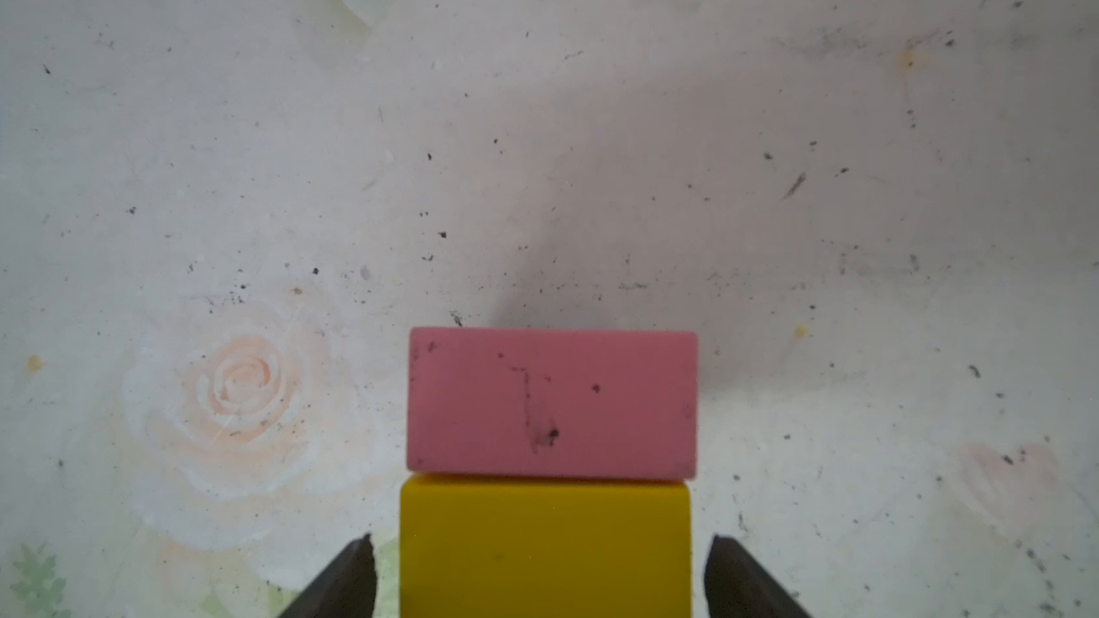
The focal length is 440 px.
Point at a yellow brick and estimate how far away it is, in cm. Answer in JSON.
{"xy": [529, 561], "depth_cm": 9.0}
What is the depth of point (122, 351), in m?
0.174
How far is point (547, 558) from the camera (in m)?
0.090
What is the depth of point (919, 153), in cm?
16.0
